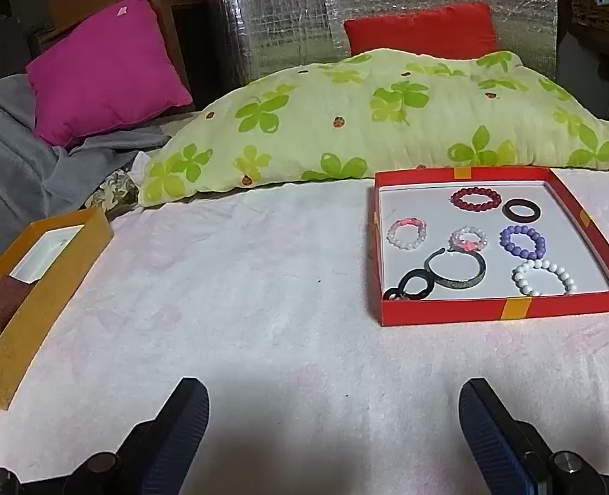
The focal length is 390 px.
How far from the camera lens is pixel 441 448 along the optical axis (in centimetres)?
24.6

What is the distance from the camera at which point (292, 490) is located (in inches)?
9.67

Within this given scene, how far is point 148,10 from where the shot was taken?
812 millimetres

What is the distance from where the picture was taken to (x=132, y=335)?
403mm

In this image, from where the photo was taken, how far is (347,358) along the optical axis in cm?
33.1

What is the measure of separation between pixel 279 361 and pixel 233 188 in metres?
0.373

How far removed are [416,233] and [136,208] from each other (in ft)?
1.688

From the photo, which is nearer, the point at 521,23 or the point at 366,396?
the point at 366,396

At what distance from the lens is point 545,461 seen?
0.065 metres

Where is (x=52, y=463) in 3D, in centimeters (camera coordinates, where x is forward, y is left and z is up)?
(28.4, 25.9, -20.7)

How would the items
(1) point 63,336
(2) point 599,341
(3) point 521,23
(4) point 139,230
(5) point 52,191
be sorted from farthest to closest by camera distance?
(3) point 521,23 → (5) point 52,191 → (4) point 139,230 → (1) point 63,336 → (2) point 599,341

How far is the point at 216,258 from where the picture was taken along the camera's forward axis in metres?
0.488

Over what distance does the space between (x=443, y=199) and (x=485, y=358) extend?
10.30 inches

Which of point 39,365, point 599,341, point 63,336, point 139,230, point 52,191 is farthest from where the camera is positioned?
point 52,191

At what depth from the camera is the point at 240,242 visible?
0.510m

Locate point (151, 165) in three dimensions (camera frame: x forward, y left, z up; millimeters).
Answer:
(682, 288, 156)

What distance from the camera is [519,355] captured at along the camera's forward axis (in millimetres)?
290

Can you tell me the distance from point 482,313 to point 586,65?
3.592ft

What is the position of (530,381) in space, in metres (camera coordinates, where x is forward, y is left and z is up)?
(0.268, -0.186, -0.108)

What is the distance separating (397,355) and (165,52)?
89.3 centimetres

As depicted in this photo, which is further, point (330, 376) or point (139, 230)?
point (139, 230)

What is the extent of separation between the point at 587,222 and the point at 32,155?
99.4cm

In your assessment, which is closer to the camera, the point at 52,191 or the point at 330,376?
the point at 330,376
